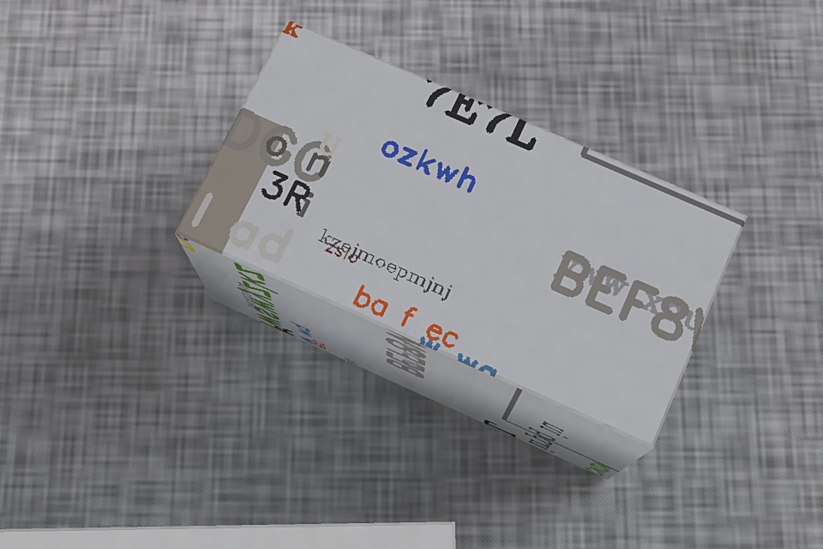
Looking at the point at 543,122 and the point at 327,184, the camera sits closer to the point at 327,184.
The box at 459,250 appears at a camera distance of 34.3 centimetres.
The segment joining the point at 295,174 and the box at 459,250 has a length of 4.9 centimetres.
